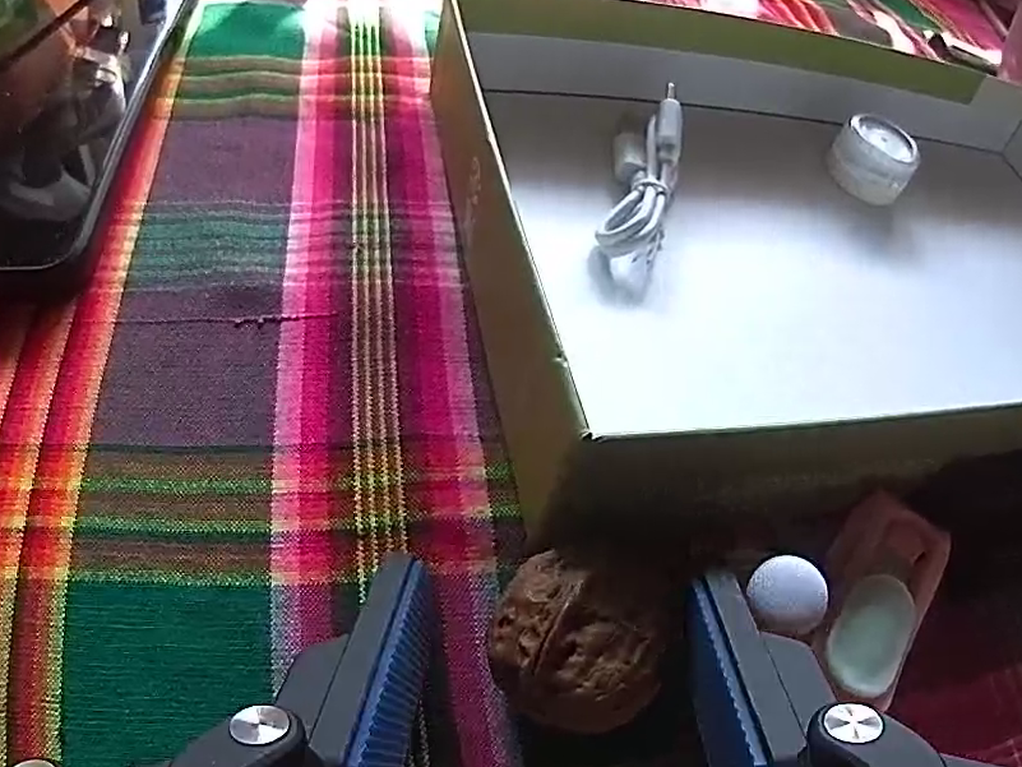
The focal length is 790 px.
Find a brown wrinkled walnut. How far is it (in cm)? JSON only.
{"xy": [585, 632], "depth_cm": 10.7}
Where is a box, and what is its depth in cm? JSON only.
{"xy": [810, 343], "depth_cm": 18.3}
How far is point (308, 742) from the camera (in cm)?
7.7
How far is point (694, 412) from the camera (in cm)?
16.2
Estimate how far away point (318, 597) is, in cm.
12.3
